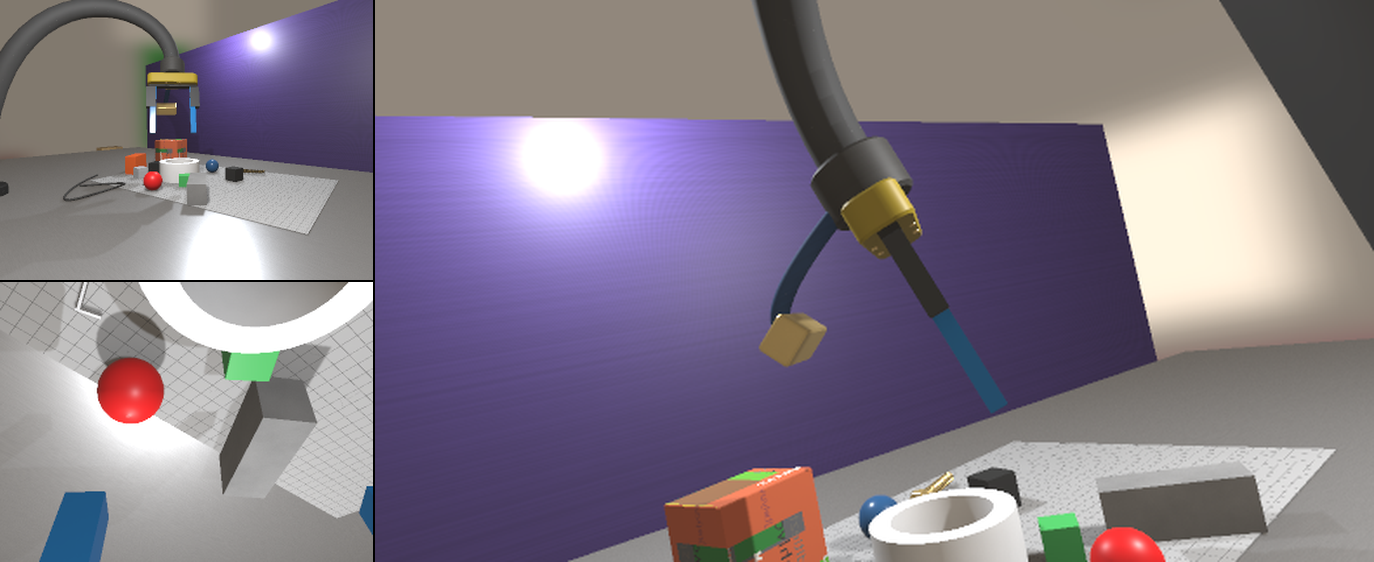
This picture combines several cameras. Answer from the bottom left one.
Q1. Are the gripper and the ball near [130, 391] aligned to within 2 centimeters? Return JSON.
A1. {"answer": false}

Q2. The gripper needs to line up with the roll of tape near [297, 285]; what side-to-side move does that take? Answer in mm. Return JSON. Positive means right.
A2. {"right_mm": 40}

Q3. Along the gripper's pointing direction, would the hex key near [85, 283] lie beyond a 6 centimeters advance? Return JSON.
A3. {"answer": true}

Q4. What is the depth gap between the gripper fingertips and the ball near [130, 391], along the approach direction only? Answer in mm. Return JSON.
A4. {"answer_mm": 98}

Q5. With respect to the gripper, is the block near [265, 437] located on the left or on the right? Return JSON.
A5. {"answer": "right"}

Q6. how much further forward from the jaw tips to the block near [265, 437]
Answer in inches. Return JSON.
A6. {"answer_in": 4.3}

